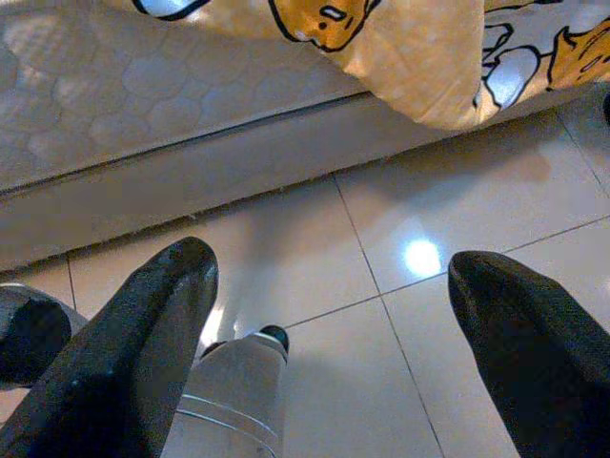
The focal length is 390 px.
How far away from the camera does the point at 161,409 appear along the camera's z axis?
0.070 meters

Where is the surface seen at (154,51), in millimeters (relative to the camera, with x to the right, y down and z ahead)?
(-141, -165, 360)

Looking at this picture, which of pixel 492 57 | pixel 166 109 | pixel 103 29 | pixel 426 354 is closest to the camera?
pixel 103 29

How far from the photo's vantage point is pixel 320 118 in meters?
0.555

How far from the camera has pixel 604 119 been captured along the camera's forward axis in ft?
2.780

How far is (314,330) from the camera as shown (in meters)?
0.680

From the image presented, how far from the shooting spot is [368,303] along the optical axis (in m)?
0.697

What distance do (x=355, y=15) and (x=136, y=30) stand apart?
199mm

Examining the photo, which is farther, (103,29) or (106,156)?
(106,156)

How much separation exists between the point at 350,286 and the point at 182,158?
1.206 feet

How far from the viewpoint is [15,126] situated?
38.4cm

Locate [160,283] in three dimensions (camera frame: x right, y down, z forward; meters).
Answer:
(-0.027, 0.011, 0.072)

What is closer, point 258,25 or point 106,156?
point 258,25

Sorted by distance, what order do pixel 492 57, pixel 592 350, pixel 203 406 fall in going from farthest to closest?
pixel 492 57 > pixel 203 406 > pixel 592 350

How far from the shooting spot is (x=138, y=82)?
38.7 centimetres

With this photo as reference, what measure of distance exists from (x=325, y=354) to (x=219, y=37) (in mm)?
518

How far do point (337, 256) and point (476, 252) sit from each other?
0.624 meters

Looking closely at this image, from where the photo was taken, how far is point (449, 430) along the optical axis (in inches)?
25.20

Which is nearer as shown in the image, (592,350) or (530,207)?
(592,350)

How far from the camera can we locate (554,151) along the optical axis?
0.823 meters

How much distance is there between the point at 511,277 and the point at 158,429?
7.5cm

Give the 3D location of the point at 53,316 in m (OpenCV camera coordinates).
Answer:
(-0.252, 0.090, 0.384)

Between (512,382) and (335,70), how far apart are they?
0.452 meters
